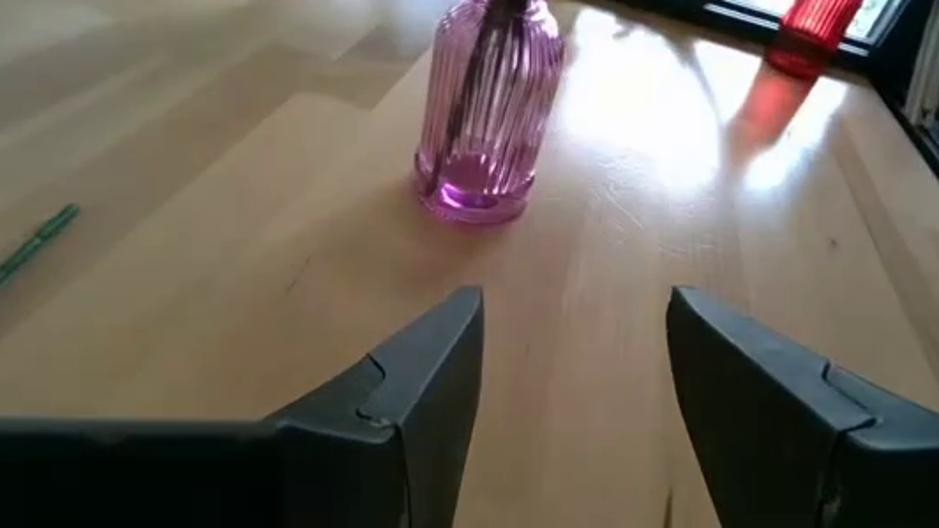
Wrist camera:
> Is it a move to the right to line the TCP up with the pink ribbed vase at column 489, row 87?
no
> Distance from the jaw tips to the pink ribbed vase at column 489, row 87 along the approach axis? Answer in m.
0.171 metres or so.
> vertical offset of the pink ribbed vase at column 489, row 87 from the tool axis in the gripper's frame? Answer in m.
The gripper should go 0.022 metres up.
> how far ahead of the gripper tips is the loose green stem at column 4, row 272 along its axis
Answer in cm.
Looks like 10.0 centimetres.
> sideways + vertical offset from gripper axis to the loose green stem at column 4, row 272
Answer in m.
Go 0.204 metres left and 0.039 metres down.
